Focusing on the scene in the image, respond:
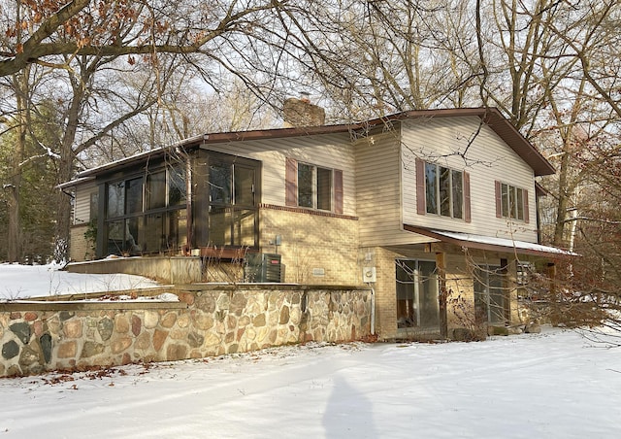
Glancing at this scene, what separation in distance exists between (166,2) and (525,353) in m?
9.06

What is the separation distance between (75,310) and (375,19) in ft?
19.4

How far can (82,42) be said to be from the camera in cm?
688

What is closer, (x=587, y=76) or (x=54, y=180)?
(x=587, y=76)

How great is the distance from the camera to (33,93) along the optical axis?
2042cm

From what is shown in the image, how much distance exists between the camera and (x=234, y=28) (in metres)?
7.90

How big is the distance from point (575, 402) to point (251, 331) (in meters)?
6.09

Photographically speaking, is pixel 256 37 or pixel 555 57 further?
pixel 256 37

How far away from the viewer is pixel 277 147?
1436 cm

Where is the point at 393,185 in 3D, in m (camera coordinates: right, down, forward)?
(2.22, -0.92, 15.15)

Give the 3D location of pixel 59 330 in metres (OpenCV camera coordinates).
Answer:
(-3.61, 1.60, 8.15)

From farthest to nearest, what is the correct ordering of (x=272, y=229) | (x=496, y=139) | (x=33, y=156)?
1. (x=33, y=156)
2. (x=496, y=139)
3. (x=272, y=229)

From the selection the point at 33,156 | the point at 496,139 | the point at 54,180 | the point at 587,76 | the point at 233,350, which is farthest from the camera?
the point at 54,180

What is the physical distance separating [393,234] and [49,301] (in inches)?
358

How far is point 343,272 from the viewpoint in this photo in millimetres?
15500

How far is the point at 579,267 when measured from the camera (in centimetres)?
429

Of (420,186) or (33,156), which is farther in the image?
(33,156)

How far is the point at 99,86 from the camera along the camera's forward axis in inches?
822

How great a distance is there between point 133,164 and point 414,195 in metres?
7.53

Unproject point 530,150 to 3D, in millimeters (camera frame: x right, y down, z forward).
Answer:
(7480, -2361, 19266)

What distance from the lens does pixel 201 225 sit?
1258 centimetres

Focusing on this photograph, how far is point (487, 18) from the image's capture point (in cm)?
1736

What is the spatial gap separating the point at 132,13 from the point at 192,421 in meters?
5.10
